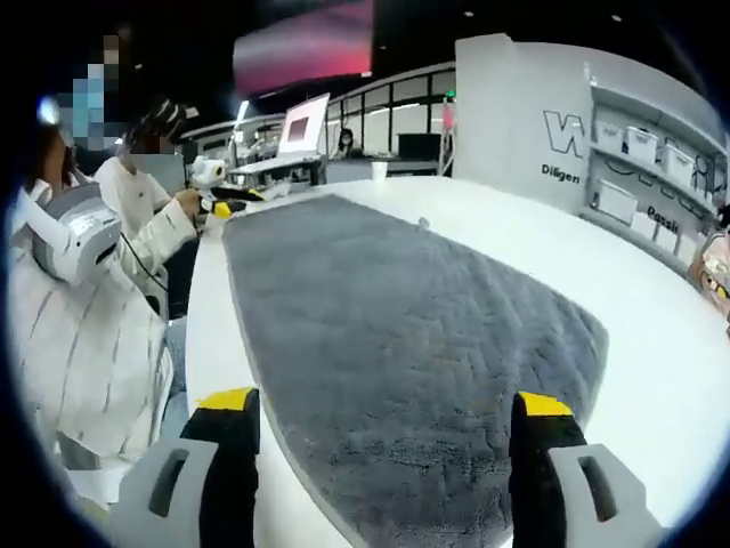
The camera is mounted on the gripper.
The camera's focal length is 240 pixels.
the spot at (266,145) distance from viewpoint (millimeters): 3436
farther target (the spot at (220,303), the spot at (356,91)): spot at (356,91)
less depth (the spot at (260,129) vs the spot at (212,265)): spot at (212,265)
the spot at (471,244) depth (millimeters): 382
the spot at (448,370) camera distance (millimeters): 169
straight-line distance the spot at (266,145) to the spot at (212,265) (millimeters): 4287
